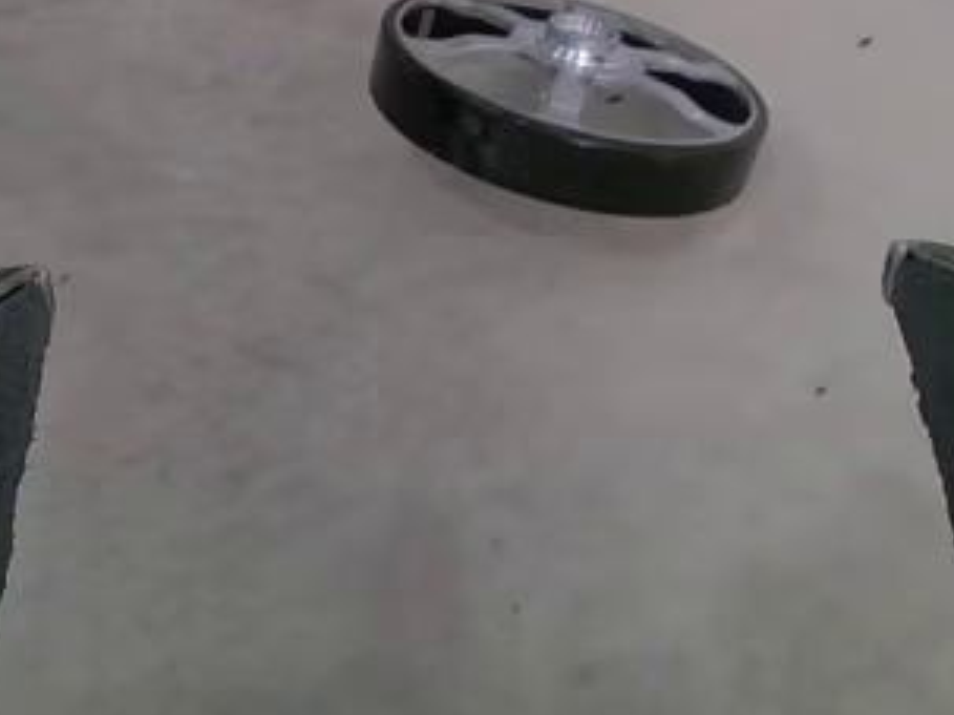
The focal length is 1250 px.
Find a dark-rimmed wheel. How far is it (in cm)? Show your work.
Pixel: (543, 137)
Endpoints: (374, 54), (756, 149)
Apparent size = sqrt((756 - 374)^2 + (149 - 54)^2) = 394 px
Actual size: about 7.8 cm
Depth = focal length * actual size / apparent size = 1250 * 7.8 / 394 = 24.7 cm
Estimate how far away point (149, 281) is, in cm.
23.0
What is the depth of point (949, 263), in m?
0.092
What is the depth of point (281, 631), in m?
0.173
